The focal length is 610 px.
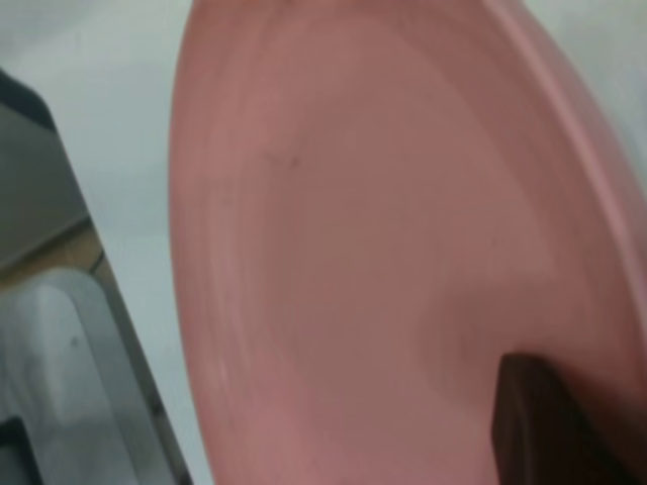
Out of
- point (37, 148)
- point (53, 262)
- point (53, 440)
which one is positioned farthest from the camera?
point (53, 262)

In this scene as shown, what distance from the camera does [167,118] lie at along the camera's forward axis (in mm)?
402

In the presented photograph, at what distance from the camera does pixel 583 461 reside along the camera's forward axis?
0.087m

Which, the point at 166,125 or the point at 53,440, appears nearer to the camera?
the point at 166,125

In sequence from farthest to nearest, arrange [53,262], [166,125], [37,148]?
1. [53,262]
2. [37,148]
3. [166,125]

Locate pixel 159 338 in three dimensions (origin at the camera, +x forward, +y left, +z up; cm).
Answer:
(37.6, 9.7, -5.6)

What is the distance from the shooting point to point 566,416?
0.325 feet

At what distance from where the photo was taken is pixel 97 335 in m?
0.731

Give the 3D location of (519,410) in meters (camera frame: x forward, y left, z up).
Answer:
(0.106, -0.034, -0.028)

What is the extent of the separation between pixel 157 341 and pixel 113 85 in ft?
0.572

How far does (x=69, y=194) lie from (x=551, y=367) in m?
1.146

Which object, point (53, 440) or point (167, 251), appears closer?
point (167, 251)

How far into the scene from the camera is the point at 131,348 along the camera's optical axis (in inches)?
29.95

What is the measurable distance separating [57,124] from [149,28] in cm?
8.9

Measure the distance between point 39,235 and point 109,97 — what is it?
932mm

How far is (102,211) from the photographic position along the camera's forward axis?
39.8 centimetres

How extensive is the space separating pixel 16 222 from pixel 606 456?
1.233m

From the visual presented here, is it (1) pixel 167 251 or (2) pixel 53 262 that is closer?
(1) pixel 167 251

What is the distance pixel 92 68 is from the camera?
0.420 m

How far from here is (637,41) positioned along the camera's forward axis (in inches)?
13.93

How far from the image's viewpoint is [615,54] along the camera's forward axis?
13.97 inches

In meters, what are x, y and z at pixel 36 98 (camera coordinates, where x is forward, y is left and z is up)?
(0.423, 0.192, 0.102)

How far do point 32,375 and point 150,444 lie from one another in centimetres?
16.3
